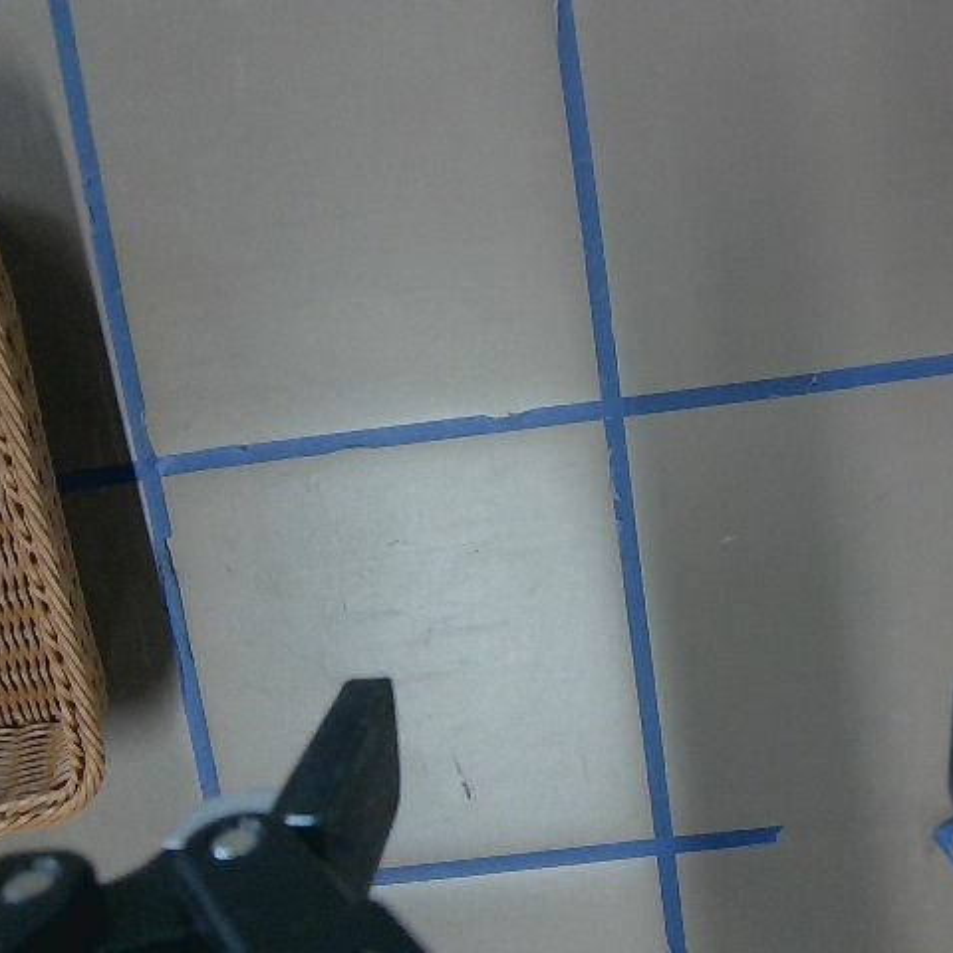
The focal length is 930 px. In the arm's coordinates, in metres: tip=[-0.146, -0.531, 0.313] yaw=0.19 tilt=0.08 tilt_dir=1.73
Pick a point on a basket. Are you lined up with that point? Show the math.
Basket: at (26, 664)
Spot straight below the gripper: (642, 474)
Error right in the picture ≈ -0.311 m
Error up in the picture ≈ -0.089 m
Picture right, in the arm's axes = (cos(yaw), sin(yaw)) = (cos(0.19), sin(0.19)) = (0.982, 0.189)
Picture up, in the arm's axes = (-sin(yaw), cos(yaw)) = (-0.189, 0.982)
Move = error right · picture right + error up · picture up = -0.311 · (0.982, 0.189) + (-0.089) · (-0.189, 0.982) = (-0.289, -0.146) m
New position = tip + move = (-0.146, -0.531) + (-0.289, -0.146) = (-0.435, -0.677) m
Distance to move = √((-0.289)² + (-0.146)²) = 0.324 m
Lined up (within 0.02 m)? 0.324 ≥ 0.02, so no
